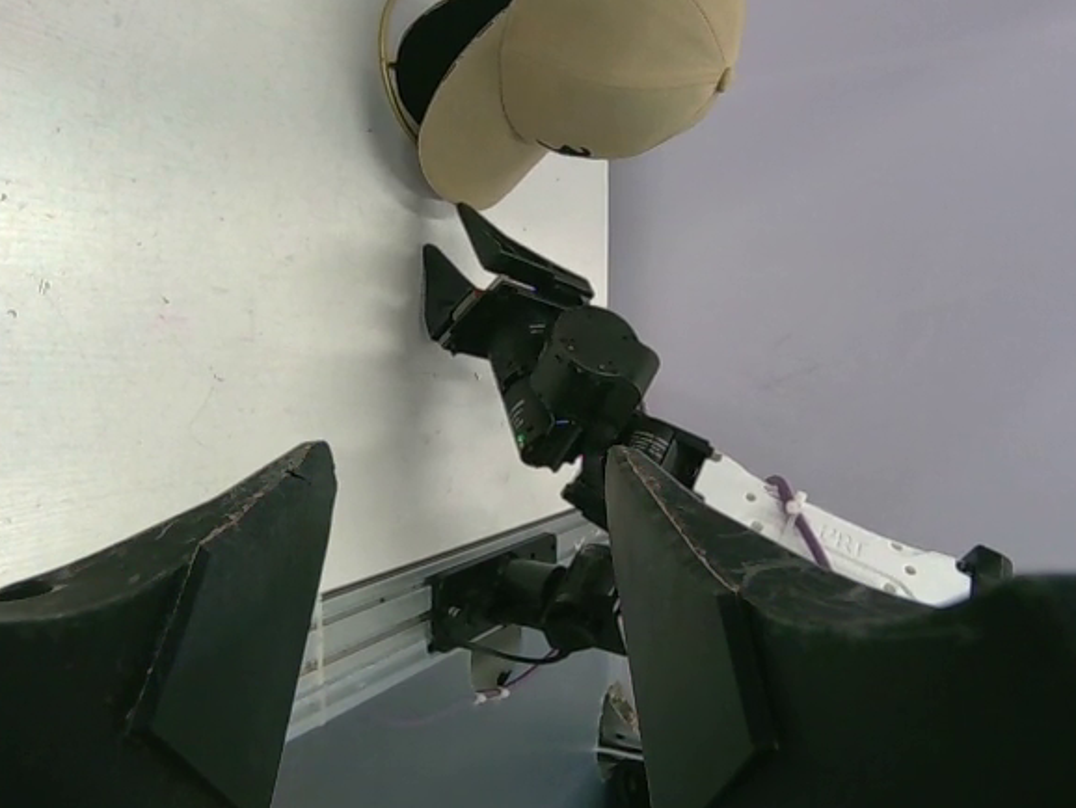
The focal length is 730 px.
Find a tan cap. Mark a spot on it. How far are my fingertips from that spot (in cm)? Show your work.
Where the fingertips would meet: pixel (467, 461), depth ≈ 14.9 cm
Tan cap: pixel (609, 54), depth ≈ 45.1 cm
Forward = object depth - fingertip depth = 45.1 - 14.9 = 30.2 cm
Right of the fingertips ≈ 7.7 cm
Down from the fingertips ≈ -21.8 cm
Straight-line distance = √(forward² + right² + down²) = √(30.2² + 7.7² + (-21.8)²) = 38.0 cm
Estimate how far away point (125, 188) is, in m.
0.399
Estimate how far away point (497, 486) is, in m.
0.713
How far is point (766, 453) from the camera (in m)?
0.844
